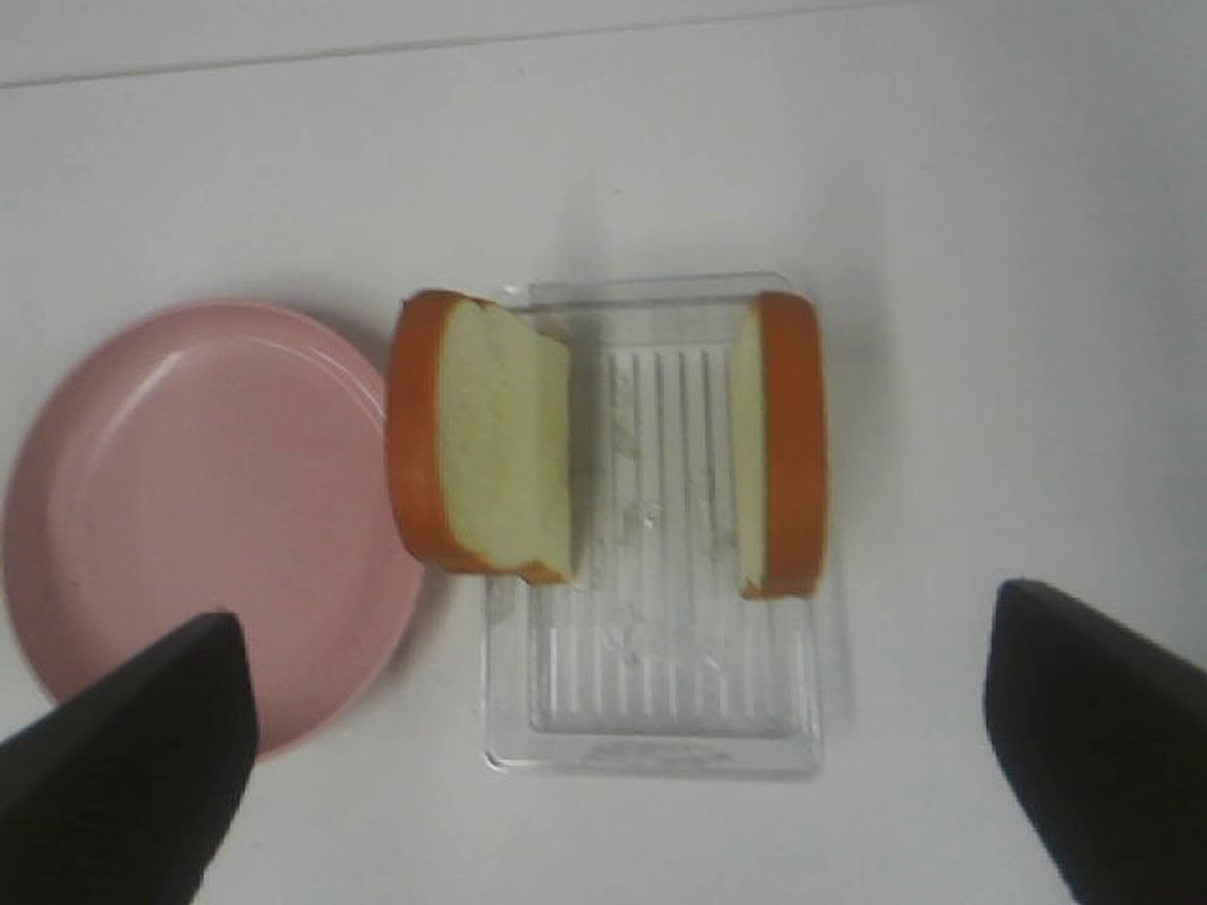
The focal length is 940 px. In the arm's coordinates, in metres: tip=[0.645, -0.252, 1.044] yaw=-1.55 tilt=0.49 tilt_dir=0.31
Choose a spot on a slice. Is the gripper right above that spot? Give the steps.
Slice: at (777, 400)
Where the gripper would land: (688, 562)
Offset right in the image ≈ 0.033 m
Offset up in the image ≈ 0.056 m
Image right, in the arm's axes = (cos(yaw), sin(yaw)) = (cos(-1.55), sin(-1.55)) = (0.021, -1.000)
Image up, in the arm's axes = (-sin(yaw), cos(yaw)) = (1.000, 0.021)
Move = offset right * image right + offset up * image up = 0.033 * (0.021, -1.000) + 0.056 * (1.000, 0.021) = (0.057, -0.032) m
New position = tip + move = (0.645, -0.252) + (0.057, -0.032) = (0.702, -0.284) m
Length of the move = sqrt(0.057^2 + (-0.032)^2) = 0.065 m
Lined up (within 0.02 m)? 0.065 >= 0.02, so no
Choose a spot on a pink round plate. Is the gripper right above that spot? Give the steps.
Pink round plate: at (198, 472)
Where the gripper would land: (688, 562)
Offset right in the image ≈ -0.236 m
Offset up in the image ≈ 0.042 m
Image right, in the arm's axes = (cos(yaw), sin(yaw)) = (cos(-1.55), sin(-1.55)) = (0.021, -1.000)
Image up, in the arm's axes = (-sin(yaw), cos(yaw)) = (1.000, 0.021)
Move = offset right * image right + offset up * image up = -0.236 * (0.021, -1.000) + 0.042 * (1.000, 0.021) = (0.037, 0.237) m
New position = tip + move = (0.645, -0.252) + (0.037, 0.237) = (0.682, -0.015) m
Length of the move = sqrt(0.037^2 + 0.237^2) = 0.240 m
Lined up (within 0.02 m)? 0.240 >= 0.02, so no
